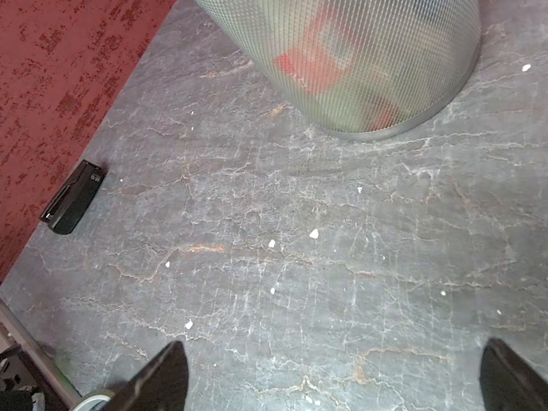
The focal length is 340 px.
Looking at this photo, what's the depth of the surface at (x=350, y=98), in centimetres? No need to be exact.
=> 25 centimetres
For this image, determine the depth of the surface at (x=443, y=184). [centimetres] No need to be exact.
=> 27 centimetres
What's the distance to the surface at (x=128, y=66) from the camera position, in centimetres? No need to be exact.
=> 74 centimetres
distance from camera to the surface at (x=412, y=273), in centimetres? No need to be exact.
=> 26 centimetres
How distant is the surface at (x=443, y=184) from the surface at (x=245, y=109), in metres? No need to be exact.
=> 0.28 metres
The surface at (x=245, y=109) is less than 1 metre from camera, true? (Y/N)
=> Y
